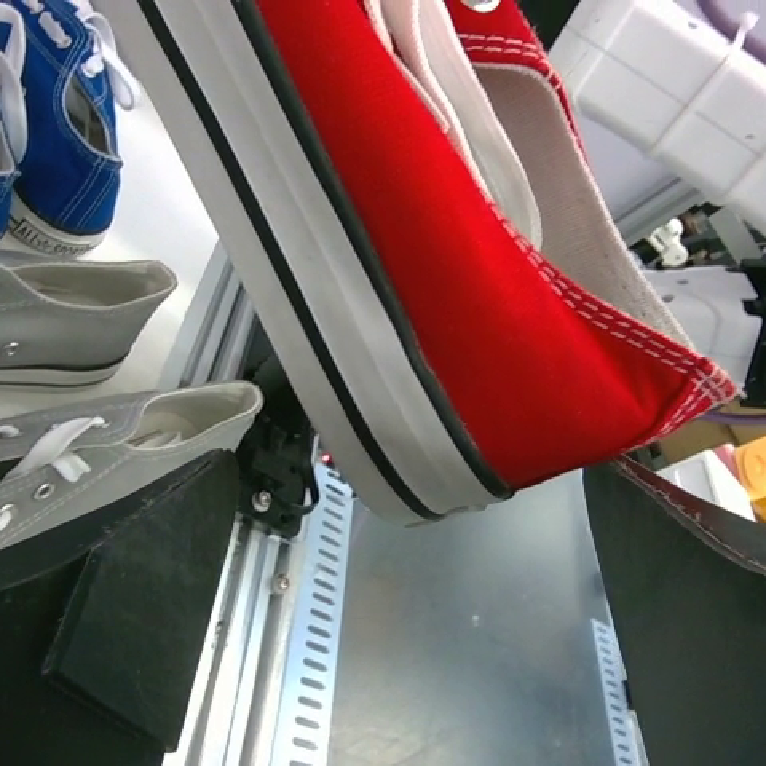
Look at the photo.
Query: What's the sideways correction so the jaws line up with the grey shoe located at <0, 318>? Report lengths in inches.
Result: left: 7.2 inches
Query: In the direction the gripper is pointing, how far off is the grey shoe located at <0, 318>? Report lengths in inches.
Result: 4.6 inches
